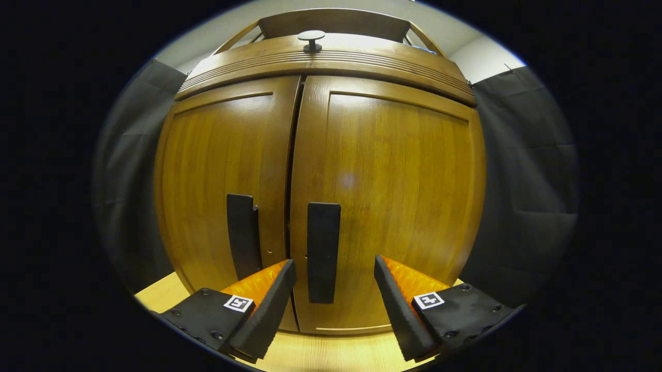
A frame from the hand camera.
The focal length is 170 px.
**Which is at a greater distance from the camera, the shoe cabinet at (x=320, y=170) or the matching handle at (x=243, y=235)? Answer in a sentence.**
Of the shoe cabinet at (x=320, y=170) and the matching handle at (x=243, y=235), the one with the larger depth is the shoe cabinet.

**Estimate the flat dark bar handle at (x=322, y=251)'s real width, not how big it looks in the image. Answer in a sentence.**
The real width of the flat dark bar handle at (x=322, y=251) is roughly 3.1 cm.

